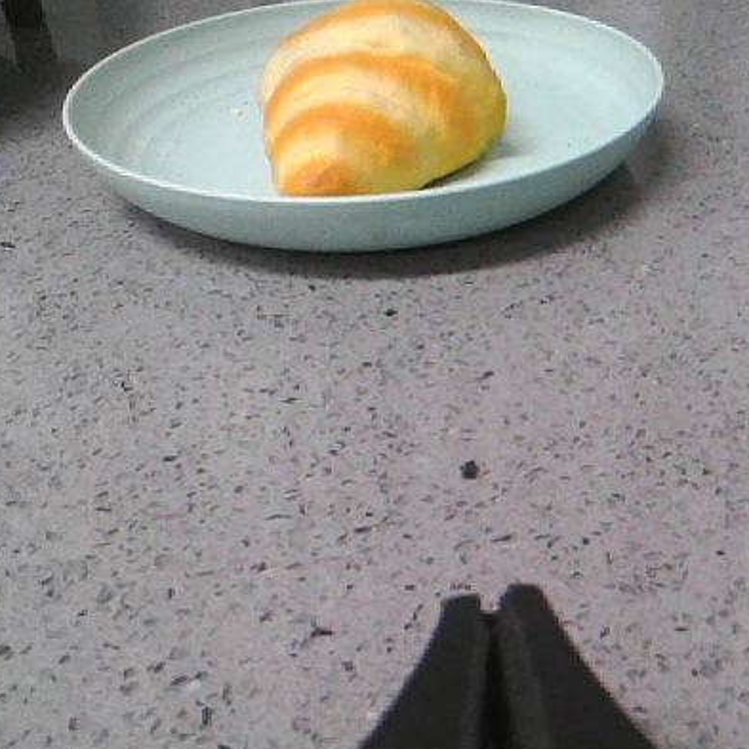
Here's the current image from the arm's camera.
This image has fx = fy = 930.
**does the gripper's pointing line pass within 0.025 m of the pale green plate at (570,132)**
no

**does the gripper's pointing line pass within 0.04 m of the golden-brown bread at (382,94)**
no

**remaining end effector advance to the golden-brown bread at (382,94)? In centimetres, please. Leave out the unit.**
20.5

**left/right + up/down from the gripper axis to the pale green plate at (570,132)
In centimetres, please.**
2.9 right / 4.5 up

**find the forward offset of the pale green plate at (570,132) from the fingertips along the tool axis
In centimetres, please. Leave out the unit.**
25.8

